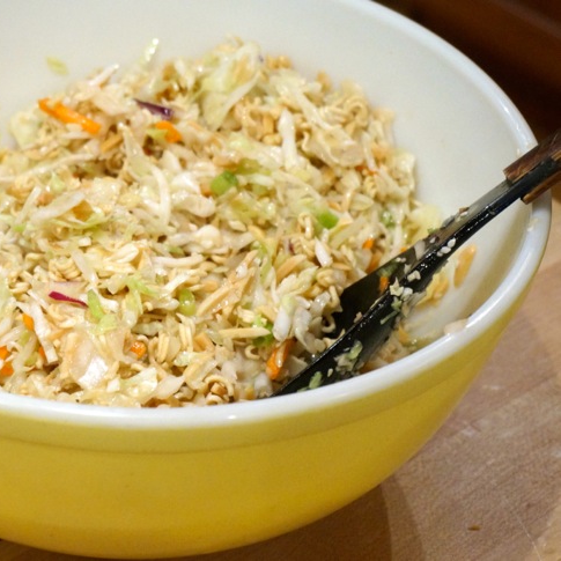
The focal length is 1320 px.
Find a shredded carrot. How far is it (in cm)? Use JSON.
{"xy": [68, 116], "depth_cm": 48.2}
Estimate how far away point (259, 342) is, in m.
0.422
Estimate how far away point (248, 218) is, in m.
0.457
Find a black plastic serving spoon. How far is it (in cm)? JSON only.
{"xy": [415, 273], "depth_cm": 39.9}
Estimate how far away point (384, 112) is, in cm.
48.1
